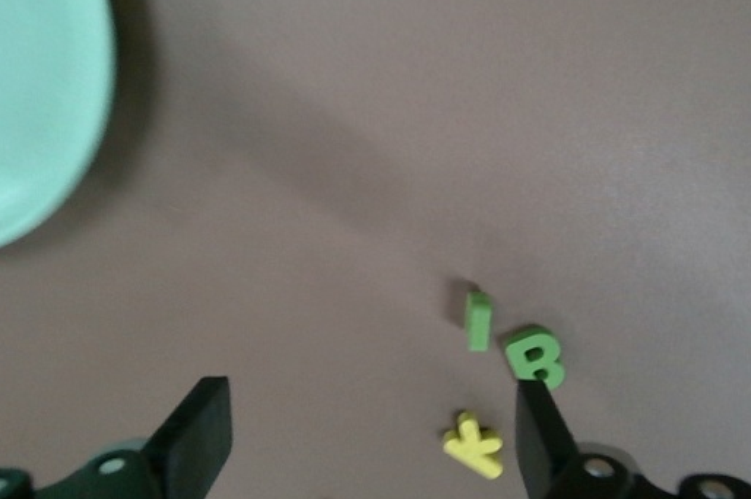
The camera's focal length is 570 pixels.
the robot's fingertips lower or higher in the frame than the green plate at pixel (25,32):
lower
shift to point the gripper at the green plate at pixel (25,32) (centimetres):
15.8 left and 13.0 up
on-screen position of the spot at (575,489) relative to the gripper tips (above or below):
below
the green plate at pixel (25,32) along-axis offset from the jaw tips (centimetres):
9.5
